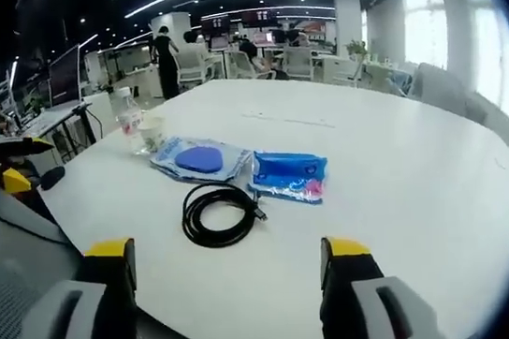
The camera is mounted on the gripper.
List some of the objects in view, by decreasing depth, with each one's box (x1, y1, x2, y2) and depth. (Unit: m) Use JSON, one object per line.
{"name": "computer monitor", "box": [210, 36, 228, 50], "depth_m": 3.309}
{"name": "office chair", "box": [175, 51, 211, 84], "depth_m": 2.946}
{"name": "computer monitor", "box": [253, 32, 275, 46], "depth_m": 2.923}
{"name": "office chair", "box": [284, 47, 314, 81], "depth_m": 2.793}
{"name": "green potted plant", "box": [345, 40, 368, 60], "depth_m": 2.503}
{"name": "office chair", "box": [229, 52, 277, 80], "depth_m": 2.488}
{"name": "clear plastic bottle", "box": [115, 87, 145, 155], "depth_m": 0.435}
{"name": "paper cup", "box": [138, 117, 165, 153], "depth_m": 0.423}
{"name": "blue oval object", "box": [175, 146, 223, 173], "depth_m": 0.411}
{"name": "white and blue packet", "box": [151, 137, 253, 183], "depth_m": 0.402}
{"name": "blue plastic packet", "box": [248, 153, 327, 204], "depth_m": 0.323}
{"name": "coiled black cable", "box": [182, 182, 267, 248], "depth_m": 0.264}

